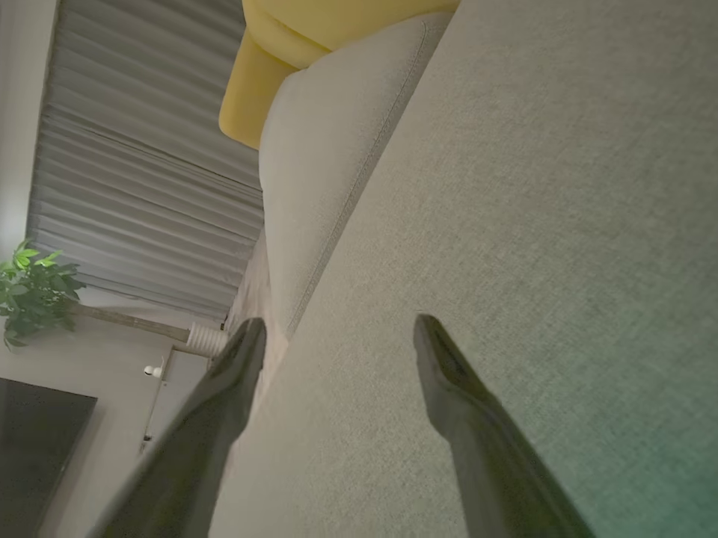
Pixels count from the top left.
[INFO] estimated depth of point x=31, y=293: 260.8 cm.
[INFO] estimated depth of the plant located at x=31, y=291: 260.4 cm.
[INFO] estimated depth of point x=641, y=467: 9.9 cm.
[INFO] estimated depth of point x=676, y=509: 8.9 cm.
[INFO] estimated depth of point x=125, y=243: 350.5 cm.
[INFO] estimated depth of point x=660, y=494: 9.3 cm.
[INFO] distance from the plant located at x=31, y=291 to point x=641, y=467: 359.2 cm.
